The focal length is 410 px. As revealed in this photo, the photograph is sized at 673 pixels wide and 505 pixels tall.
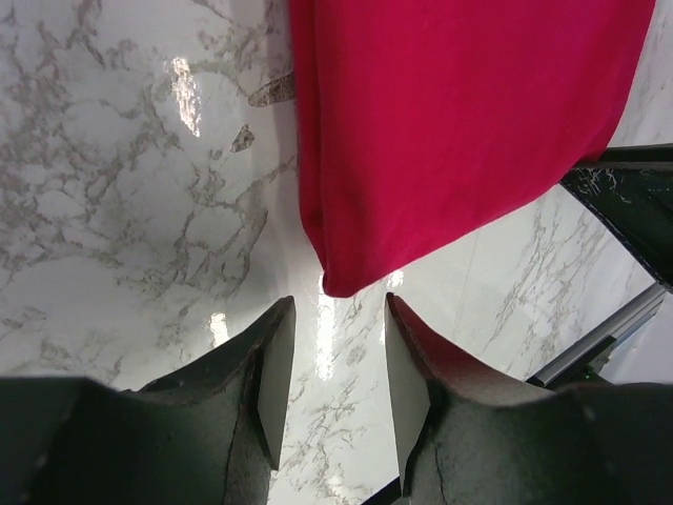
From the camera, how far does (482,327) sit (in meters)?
0.28

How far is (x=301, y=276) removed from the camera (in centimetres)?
15.8

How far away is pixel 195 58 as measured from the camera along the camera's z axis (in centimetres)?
10.1

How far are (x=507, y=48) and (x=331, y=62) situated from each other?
7.9cm

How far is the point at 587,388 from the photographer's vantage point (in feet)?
0.11

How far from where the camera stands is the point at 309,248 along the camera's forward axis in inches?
6.08

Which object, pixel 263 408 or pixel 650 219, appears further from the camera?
pixel 650 219

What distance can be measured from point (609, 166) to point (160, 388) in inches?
9.17

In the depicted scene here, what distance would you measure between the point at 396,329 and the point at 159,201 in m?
0.07

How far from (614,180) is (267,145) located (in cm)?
18.7

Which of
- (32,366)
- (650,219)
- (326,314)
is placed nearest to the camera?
(32,366)

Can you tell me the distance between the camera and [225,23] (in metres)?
0.10

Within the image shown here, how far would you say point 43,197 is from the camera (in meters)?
0.10

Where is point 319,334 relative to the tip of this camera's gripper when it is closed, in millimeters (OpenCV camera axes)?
(-9, 16, 32)

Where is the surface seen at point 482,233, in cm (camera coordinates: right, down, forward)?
(7.6, -1.2, 22.4)

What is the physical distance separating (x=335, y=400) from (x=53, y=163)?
0.17 meters

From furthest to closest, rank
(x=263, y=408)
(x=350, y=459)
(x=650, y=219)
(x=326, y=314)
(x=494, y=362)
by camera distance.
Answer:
(x=494, y=362), (x=350, y=459), (x=650, y=219), (x=326, y=314), (x=263, y=408)

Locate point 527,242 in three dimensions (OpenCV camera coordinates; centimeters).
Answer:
(11.9, -0.8, 26.5)

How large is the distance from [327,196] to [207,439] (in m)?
0.09

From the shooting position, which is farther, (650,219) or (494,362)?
(494,362)

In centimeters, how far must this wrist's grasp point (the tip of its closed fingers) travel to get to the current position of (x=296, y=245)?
2.6

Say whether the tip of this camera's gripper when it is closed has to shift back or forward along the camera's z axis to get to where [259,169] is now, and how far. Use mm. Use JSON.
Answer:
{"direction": "back", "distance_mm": 23}

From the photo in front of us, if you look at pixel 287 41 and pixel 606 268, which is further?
pixel 606 268

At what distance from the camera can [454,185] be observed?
0.16 m

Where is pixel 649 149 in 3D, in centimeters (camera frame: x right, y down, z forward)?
(16.2, -5.5, 21.5)

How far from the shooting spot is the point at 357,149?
119 millimetres

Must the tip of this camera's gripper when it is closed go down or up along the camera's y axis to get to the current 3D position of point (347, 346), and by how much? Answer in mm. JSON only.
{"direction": "down", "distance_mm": 26}
